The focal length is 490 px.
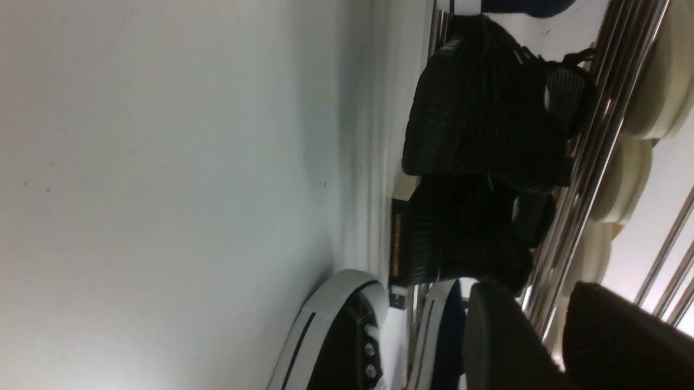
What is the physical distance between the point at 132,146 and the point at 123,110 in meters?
0.013

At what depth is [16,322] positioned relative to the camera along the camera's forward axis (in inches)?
5.51

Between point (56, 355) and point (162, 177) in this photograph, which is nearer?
point (56, 355)

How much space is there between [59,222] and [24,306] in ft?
0.085

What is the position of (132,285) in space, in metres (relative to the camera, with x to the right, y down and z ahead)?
(-0.082, 0.032, 0.185)

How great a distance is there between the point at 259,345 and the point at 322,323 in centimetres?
5.1

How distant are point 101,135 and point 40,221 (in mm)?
33

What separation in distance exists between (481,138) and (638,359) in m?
0.233

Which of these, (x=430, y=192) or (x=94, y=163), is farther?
(x=430, y=192)

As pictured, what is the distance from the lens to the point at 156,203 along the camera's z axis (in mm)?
190

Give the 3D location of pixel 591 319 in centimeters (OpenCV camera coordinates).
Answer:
(5.1, 2.5, 10.3)

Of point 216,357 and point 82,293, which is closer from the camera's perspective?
point 82,293

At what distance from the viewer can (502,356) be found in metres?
0.087

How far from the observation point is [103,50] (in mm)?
153

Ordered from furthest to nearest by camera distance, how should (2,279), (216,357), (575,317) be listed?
(216,357) > (2,279) > (575,317)

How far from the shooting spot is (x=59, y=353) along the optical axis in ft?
0.519

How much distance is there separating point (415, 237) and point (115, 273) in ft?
0.696

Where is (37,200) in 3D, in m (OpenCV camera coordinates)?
(-0.089, 0.000, 0.140)

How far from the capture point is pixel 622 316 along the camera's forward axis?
0.328ft

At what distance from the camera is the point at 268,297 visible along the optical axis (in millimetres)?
325

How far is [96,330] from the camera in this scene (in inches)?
6.82

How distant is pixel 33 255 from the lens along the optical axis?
0.142 m

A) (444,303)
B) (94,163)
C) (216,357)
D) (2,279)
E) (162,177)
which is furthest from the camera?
(444,303)
